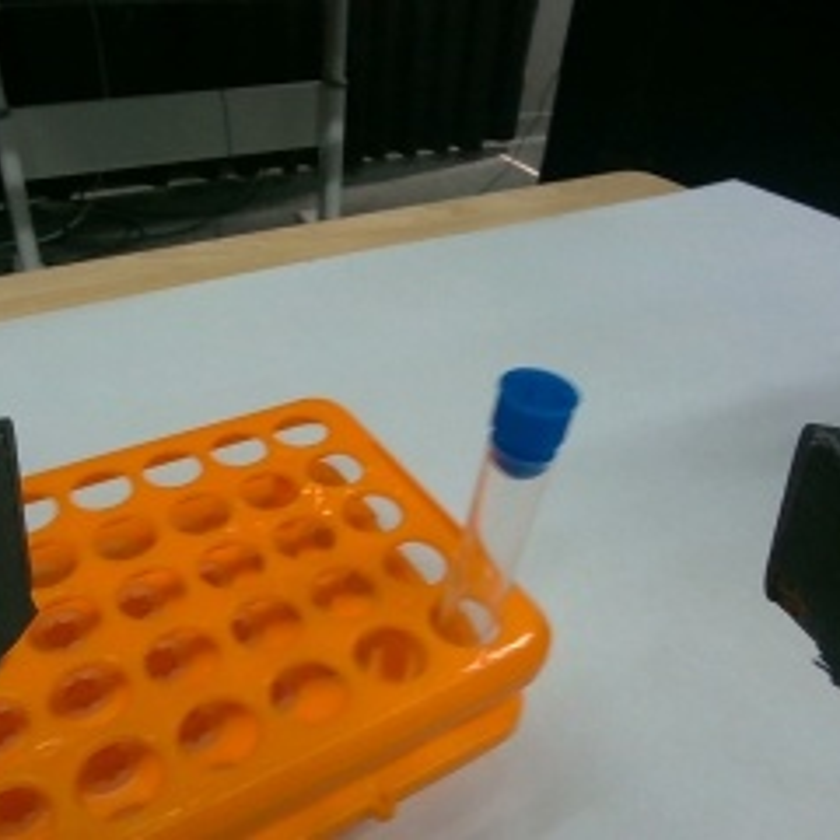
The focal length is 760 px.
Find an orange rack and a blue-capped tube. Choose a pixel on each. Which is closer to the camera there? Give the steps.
Orange rack: pixel (236, 691), depth ≈ 17.5 cm
Blue-capped tube: pixel (540, 393), depth ≈ 15.4 cm
Comparison: 15.4 < 17.5
Closer: blue-capped tube
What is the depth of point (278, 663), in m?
0.182
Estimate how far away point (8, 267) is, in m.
1.830
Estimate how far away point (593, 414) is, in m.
0.355
